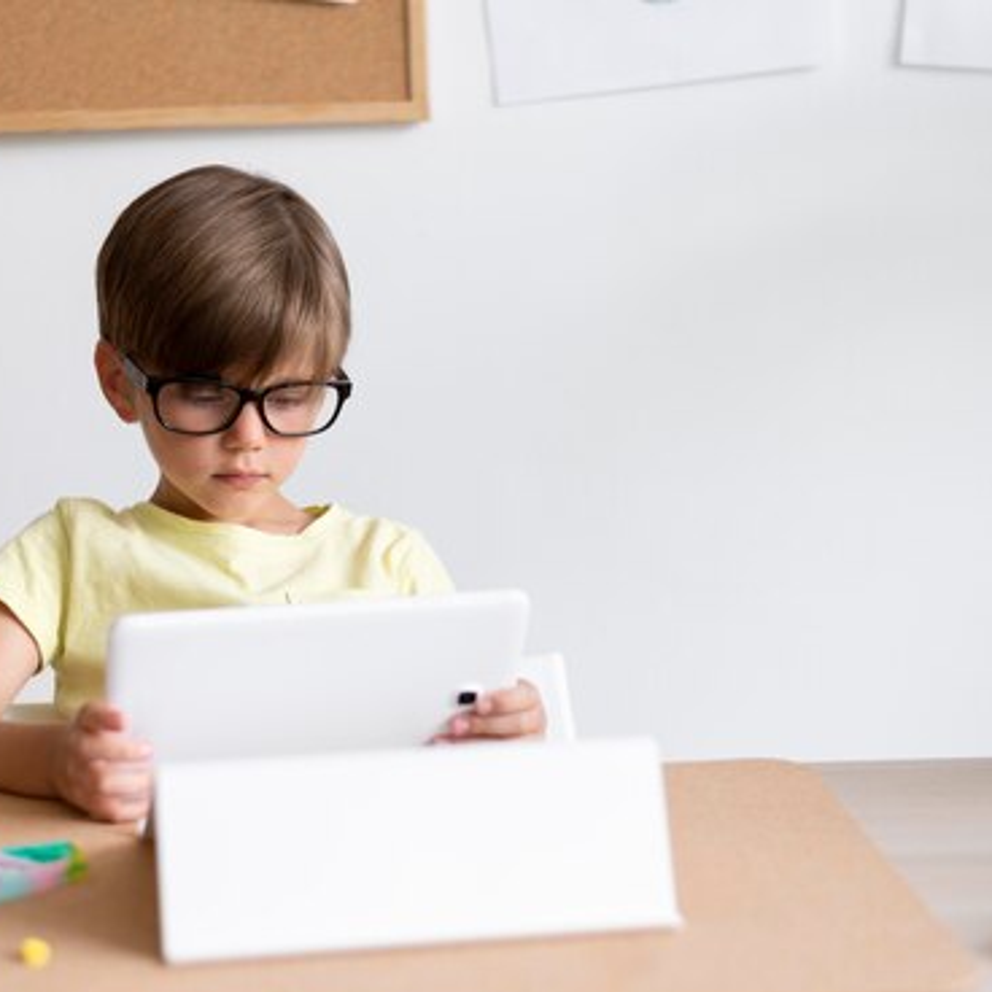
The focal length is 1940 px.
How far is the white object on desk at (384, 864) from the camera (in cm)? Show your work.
Endpoints: (155, 867), (671, 831)
Physical span ≈ 22.5 cm
Span in the image = sqrt((671 - 155)^2 + (867 - 831)^2) = 517 px
Depth = focal length * physical span / span in the image = 1940 * 22.5 / 517 = 84.4 cm
